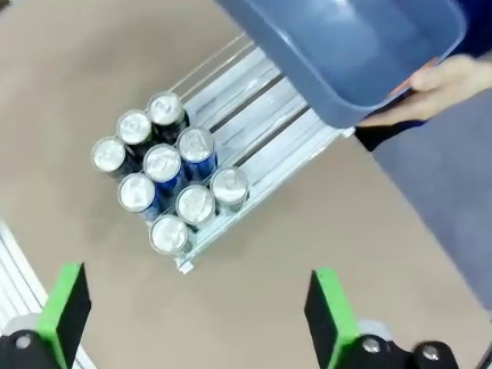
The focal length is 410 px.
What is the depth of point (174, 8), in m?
0.782
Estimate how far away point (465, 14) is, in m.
0.455
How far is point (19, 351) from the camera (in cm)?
9.2
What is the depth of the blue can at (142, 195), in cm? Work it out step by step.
Physical size ≈ 4.8 cm
Edges: (128, 210), (153, 185)
Size in the image = √((153 - 128)² + (210 - 185)²) = 35 px
Distance = focal length × physical size / size in the image = 410 × 4.8 / 35 = 56.2 cm
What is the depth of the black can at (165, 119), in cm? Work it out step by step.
Physical size ≈ 5.0 cm
Edges: (154, 125), (185, 109)
Size in the image = √((185 - 154)² + (125 - 109)²) = 35 px
Distance = focal length × physical size / size in the image = 410 × 5.0 / 35 = 58.6 cm
